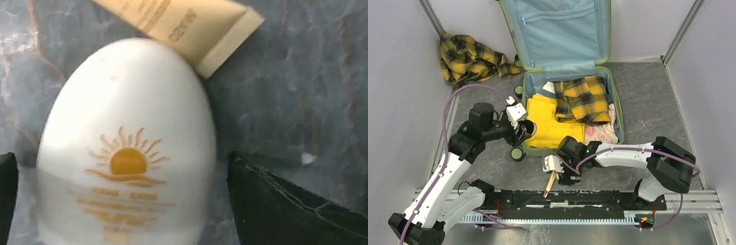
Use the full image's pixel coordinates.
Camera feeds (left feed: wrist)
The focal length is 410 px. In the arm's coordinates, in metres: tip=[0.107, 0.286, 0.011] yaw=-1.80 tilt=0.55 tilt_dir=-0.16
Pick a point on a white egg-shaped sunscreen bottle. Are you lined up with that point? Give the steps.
White egg-shaped sunscreen bottle: pixel (125, 170)
Where the gripper would land: (122, 160)
Gap right in the picture ≈ 0.003 m
Gap up in the picture ≈ 0.006 m (measured parallel to the ground, though from here the point appears below the landing spot)
Picture right, in the arm's axes = (cos(yaw), sin(yaw)) = (cos(-1.80), sin(-1.80)) = (-0.227, -0.974)
Picture up, in the arm's axes = (-sin(yaw), cos(yaw)) = (0.974, -0.227)
Move = gap right * picture right + gap up * picture up = 0.003 * (-0.227, -0.974) + 0.006 * (0.974, -0.227) = (0.005, -0.004) m
New position = tip + move = (0.107, 0.286) + (0.005, -0.004) = (0.112, 0.282) m
Length of the move = sqrt(0.005^2 + (-0.004)^2) = 0.006 m
Lined up (within 0.02 m)? 0.006 < 0.02, so yes
